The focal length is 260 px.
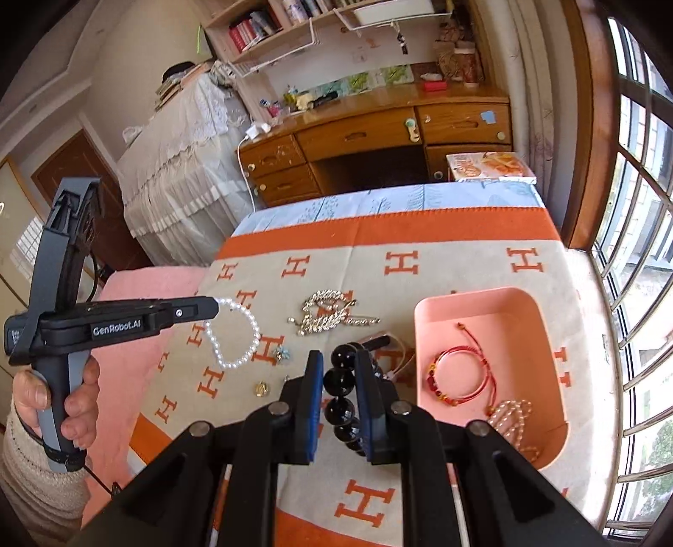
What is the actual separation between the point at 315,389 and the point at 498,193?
45.1 centimetres

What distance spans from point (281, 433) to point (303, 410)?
11 millimetres

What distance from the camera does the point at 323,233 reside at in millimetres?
461

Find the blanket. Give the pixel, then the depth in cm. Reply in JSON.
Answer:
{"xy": [456, 269], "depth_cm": 31.0}

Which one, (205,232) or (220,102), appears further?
(205,232)

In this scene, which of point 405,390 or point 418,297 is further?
point 418,297

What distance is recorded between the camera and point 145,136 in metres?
1.271

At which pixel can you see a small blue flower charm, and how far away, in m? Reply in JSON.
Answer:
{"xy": [280, 353], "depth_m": 0.312}

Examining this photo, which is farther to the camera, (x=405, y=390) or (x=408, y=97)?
(x=408, y=97)

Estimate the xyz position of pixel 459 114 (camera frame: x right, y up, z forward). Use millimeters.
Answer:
(414, 549, 688)

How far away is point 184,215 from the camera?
139.7 cm

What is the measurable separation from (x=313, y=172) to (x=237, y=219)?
0.497 m

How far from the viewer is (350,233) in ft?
1.423

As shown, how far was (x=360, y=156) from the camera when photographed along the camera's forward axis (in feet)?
3.321

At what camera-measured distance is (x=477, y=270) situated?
29.7 cm

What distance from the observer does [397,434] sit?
69mm

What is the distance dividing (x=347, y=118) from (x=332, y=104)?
35.8 centimetres

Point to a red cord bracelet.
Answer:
(459, 375)

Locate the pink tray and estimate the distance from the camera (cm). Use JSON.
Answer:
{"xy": [541, 333], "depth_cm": 18.1}

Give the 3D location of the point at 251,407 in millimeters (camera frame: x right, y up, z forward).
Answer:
(-107, -166, 280)

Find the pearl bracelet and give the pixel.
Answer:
(233, 334)

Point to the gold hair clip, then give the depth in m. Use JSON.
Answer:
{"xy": [332, 316], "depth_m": 0.319}

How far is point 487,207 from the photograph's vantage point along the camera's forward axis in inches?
14.16
